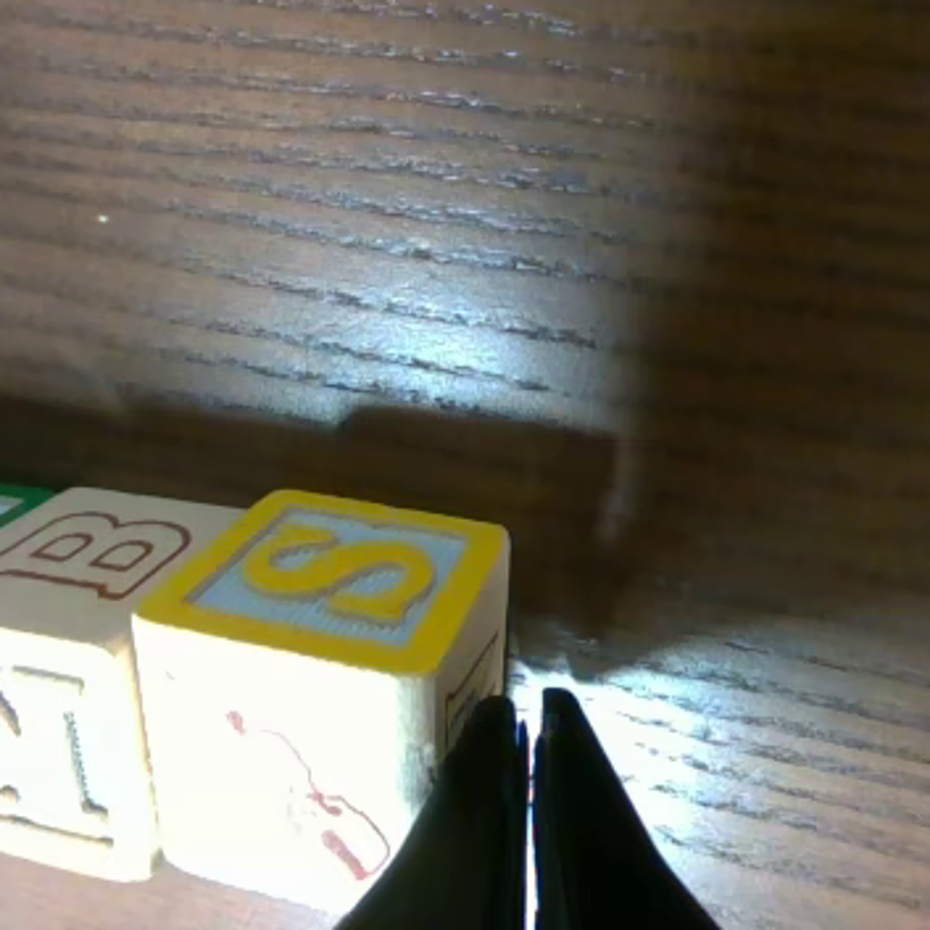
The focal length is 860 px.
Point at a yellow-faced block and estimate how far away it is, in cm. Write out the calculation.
Location: (320, 636)
Edge pixels: (140, 670), (459, 725)
Apparent size = √((459 − 140)² + (725 − 670)²) = 324 px
Real size ≈ 3.0 cm
Depth = focal length × real size ÷ apparent size = 860 × 3.0 ÷ 324 = 8.0 cm
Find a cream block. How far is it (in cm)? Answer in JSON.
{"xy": [14, 612], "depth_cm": 8.4}
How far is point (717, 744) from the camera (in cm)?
10.2
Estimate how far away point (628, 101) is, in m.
0.079
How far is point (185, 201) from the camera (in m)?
0.093
